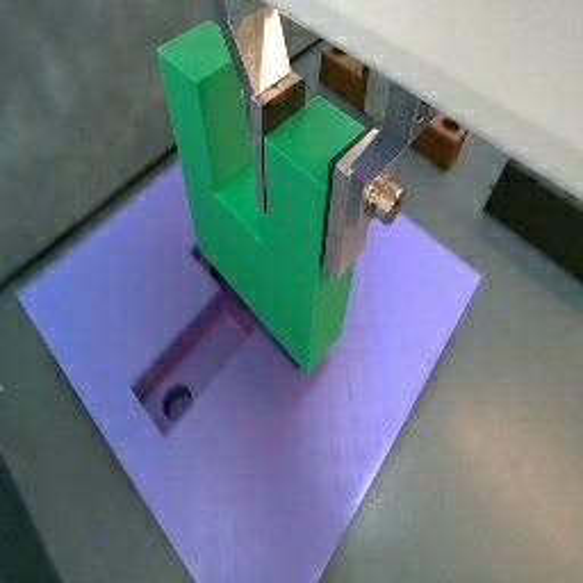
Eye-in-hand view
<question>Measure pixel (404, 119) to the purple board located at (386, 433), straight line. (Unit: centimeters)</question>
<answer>14.5 centimeters</answer>
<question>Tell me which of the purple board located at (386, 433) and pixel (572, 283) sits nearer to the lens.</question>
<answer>the purple board located at (386, 433)</answer>
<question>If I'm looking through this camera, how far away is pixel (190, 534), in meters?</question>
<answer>0.182 meters</answer>
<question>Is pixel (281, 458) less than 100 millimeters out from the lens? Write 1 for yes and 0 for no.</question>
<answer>0</answer>
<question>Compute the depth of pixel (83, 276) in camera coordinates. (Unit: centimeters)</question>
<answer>24.8 centimeters</answer>
